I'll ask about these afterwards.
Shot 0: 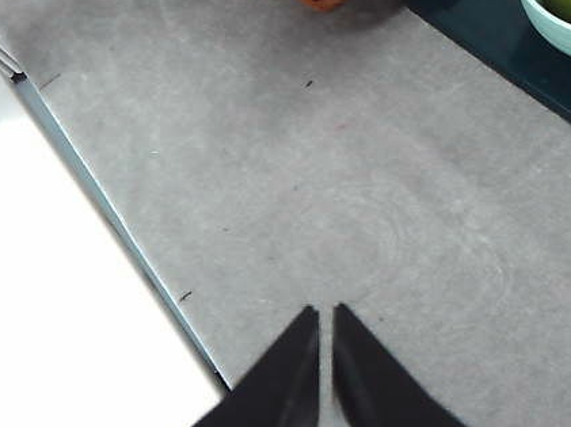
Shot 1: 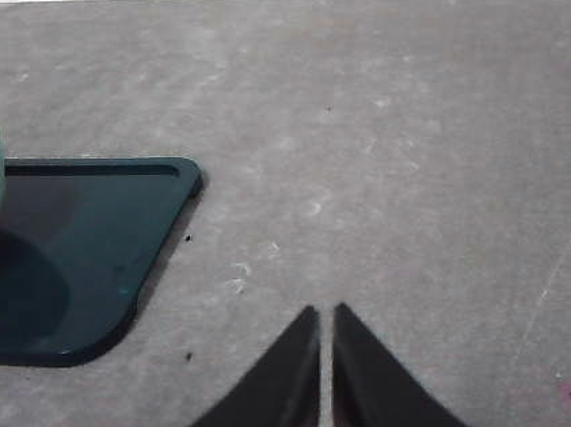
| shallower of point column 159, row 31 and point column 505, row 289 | Point column 505, row 289. |
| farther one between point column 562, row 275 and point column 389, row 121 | Point column 389, row 121. |
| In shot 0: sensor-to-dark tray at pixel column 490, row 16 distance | 37 centimetres. |
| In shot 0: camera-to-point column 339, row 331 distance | 11 centimetres. |
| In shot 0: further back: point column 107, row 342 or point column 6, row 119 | Point column 6, row 119. |
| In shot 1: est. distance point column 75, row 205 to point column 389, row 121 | 21 centimetres. |
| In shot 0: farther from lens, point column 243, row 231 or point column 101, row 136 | Point column 101, row 136. |
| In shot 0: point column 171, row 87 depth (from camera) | 44 centimetres. |
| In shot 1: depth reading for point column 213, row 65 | 54 centimetres. |
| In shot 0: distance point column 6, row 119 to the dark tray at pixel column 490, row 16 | 36 centimetres. |
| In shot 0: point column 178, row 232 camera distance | 39 centimetres. |
